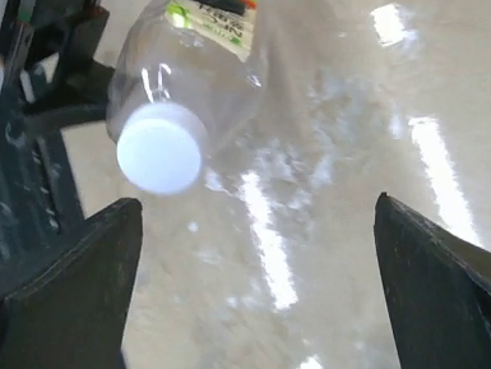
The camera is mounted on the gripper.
Which half of the photo should I crop off to keep the white cap at pixel (163, 139), right or left? Answer: Right
If the photo is trimmed a little at a time from the bottom, which of the bottle at pixel (189, 81) or the white cap at pixel (163, 139) gets cut off first? Answer: The white cap
